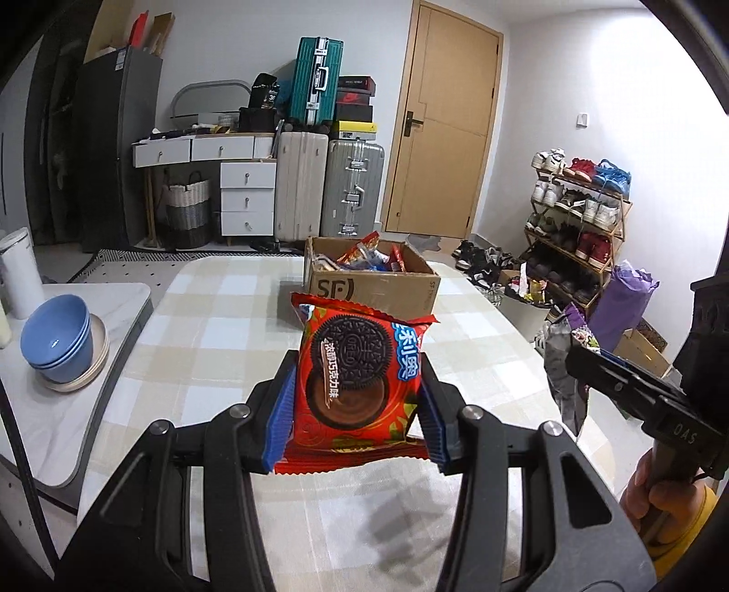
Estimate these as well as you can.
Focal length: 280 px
the spot at pixel (369, 384) distance to camera:
4 inches
further back: the spot at pixel (133, 271) or the red Oreo packet:
the spot at pixel (133, 271)
depth reading for the spot at pixel (152, 172):
58 inches
checked tablecloth position in the image:
(205, 328)
